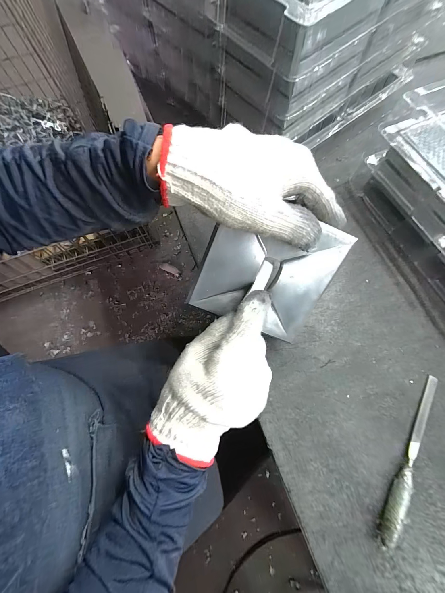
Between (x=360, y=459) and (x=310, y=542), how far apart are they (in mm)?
94

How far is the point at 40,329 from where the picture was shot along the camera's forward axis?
104.6 centimetres

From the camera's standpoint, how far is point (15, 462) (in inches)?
6.61

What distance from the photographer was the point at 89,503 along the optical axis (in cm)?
24.0

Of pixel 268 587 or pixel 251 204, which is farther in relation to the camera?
pixel 268 587

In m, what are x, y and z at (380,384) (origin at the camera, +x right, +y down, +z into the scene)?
(0.186, 0.103, 0.285)

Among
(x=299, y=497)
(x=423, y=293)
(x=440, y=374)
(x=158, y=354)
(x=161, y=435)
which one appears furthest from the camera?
(x=158, y=354)

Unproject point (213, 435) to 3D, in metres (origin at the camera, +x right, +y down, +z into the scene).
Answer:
(-0.008, 0.135, 0.235)

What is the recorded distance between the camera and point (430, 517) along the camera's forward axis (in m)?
0.244

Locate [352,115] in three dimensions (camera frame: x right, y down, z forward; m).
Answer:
(0.204, -0.284, 0.380)

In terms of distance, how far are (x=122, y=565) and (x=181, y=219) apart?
1.213ft

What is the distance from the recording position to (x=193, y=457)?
8.70 inches

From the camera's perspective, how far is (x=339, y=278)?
32.8 cm

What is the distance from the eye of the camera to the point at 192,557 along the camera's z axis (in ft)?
2.719

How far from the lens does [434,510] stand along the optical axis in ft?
0.808

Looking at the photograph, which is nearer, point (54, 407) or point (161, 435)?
point (161, 435)

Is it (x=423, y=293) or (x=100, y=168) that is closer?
(x=100, y=168)

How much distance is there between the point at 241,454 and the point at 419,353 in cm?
33.7

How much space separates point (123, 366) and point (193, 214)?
0.856 ft

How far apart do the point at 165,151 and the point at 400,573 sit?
42.6 cm

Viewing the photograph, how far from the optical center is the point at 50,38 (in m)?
1.034

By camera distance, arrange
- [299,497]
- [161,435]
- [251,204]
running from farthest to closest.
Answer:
[299,497], [161,435], [251,204]

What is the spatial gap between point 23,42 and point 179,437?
64.69 inches
